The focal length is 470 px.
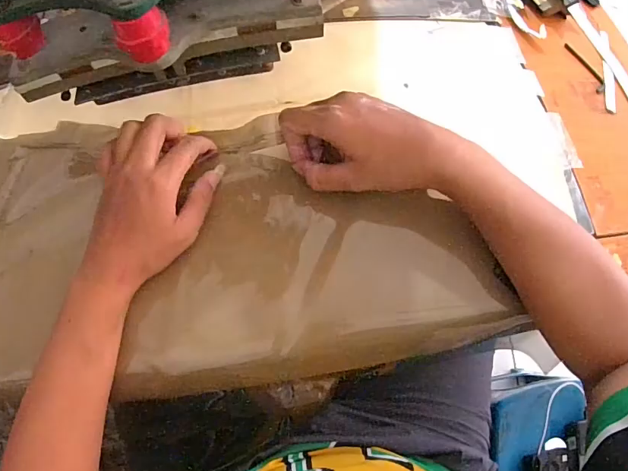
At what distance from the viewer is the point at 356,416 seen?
47.8cm

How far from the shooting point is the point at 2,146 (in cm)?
43.9

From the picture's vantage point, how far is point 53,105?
1.513 feet

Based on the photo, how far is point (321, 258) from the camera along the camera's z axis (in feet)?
1.31

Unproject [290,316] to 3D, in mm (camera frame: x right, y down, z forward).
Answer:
(-19, 67, 384)

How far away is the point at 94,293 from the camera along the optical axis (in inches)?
13.10

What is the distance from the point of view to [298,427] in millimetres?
463

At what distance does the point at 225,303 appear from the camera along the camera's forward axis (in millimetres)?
385

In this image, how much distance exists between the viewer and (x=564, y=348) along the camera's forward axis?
345 mm

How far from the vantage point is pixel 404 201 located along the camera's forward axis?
418 millimetres
